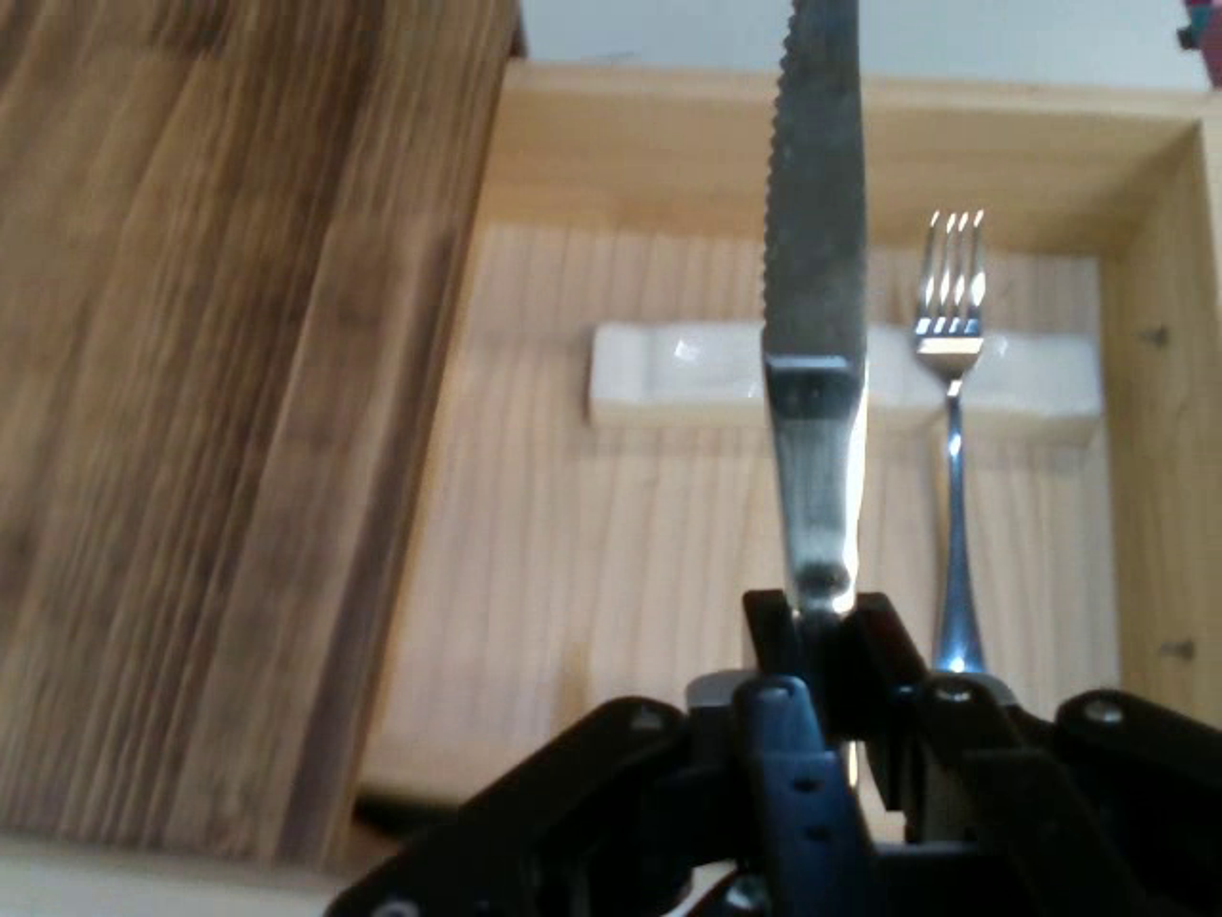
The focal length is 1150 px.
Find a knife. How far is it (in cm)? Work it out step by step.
Pixel: (816, 182)
Opposite edges: (766, 306), (863, 306)
Size in the image = 863 − 766 = 97 px
True size ≈ 1.3 cm
Depth = focal length × true size ÷ size in the image = 1150 × 1.3 ÷ 97 = 15.4 cm
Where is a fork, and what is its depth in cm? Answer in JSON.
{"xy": [948, 333], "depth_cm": 48.6}
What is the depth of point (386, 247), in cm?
42.0
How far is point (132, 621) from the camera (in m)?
0.362
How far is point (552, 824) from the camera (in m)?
0.113
